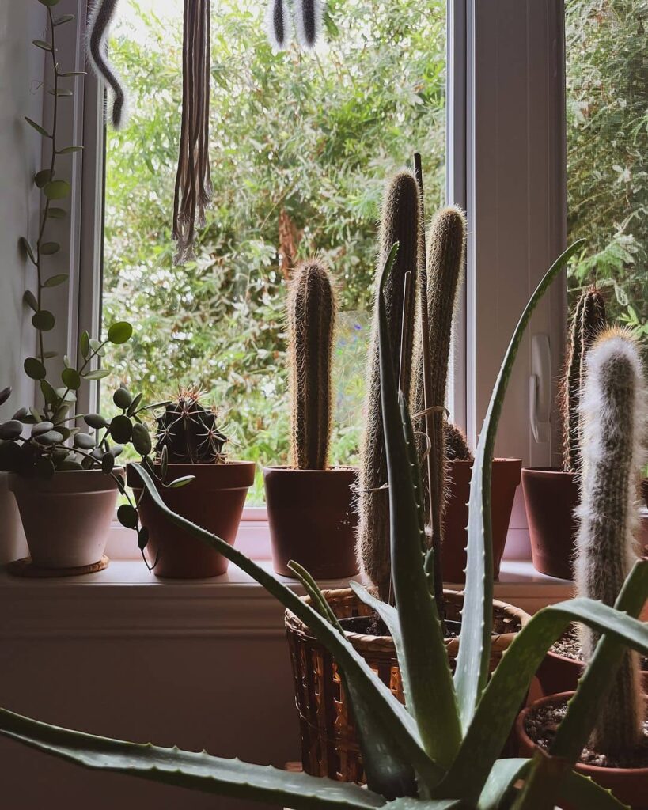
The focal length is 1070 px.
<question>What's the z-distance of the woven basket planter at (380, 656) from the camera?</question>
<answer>approximately 91.6 cm</answer>
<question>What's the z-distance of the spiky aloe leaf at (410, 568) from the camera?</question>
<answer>approximately 73.7 cm</answer>
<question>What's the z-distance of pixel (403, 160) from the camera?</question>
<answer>approximately 143.0 cm</answer>
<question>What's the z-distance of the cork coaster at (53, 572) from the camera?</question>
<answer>approximately 121.1 cm</answer>
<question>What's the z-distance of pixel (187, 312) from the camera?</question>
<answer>approximately 142.0 cm</answer>
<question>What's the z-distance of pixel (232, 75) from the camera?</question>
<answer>approximately 142.0 cm</answer>
